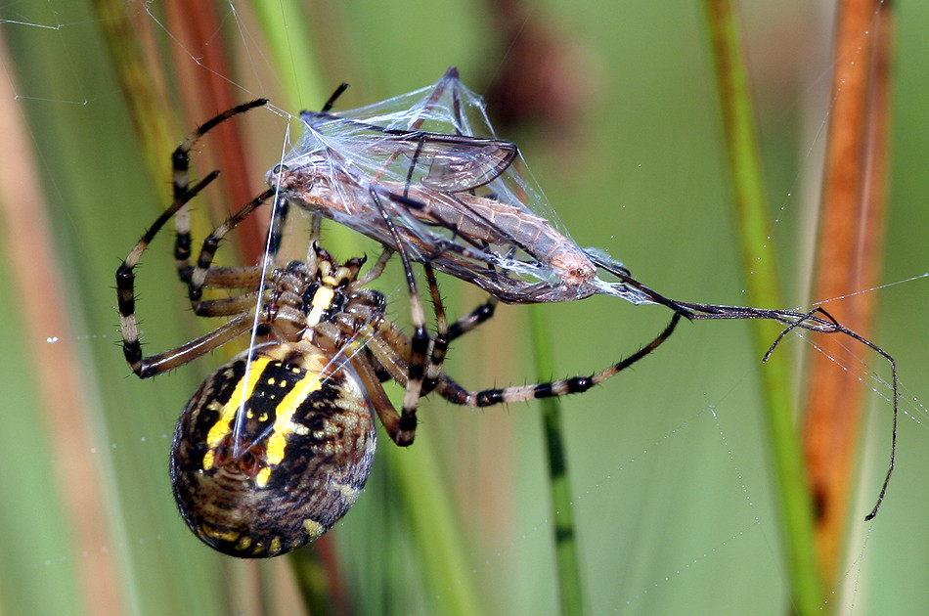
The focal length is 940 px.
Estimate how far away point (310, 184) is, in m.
0.05
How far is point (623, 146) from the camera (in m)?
0.06
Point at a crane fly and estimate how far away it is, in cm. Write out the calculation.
Position in the image: (476, 209)
Endpoints: (305, 131), (897, 400)
Span in pixels = sqrt((897 - 305)^2 + (400 - 131)^2) = 650 px
Actual span ≈ 3.4 cm
Distance from the camera = focal length * actual span / span in pixels = 940 * 3.4 / 650 = 4.9 cm
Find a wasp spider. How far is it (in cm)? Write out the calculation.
Position in the image: (296, 378)
Endpoints: (120, 320), (613, 374)
Span in pixels = sqrt((613 - 120)^2 + (374 - 320)^2) = 496 px
Actual span ≈ 2.8 cm
Distance from the camera = focal length * actual span / span in pixels = 940 * 2.8 / 496 = 5.3 cm
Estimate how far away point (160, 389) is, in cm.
5.6
